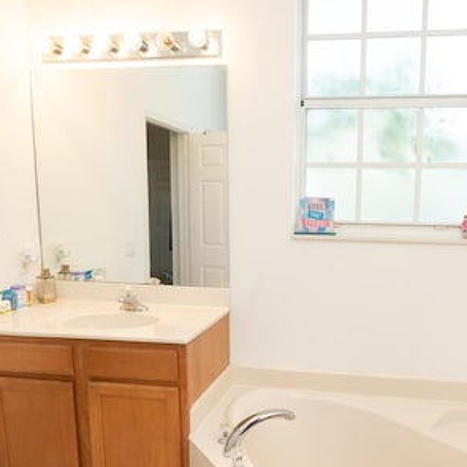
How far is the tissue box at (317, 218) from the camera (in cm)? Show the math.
Edge pixels: (296, 215), (334, 215)
Physical span ≈ 18.2 cm
Span in the image = 334 − 296 = 38 px
Focal length ≈ 410 px
Distance = focal length × physical span ÷ span in the image = 410 × 18.2 ÷ 38 = 196.4 cm
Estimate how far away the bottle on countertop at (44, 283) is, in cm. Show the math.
Edge pixels: (44, 267), (46, 303)
Physical span ≈ 18.6 cm
Span in the image = √((46 − 44)² + (303 − 267)²) = 36 px
Distance = focal length × physical span ÷ span in the image = 410 × 18.6 ÷ 36 = 211.8 cm
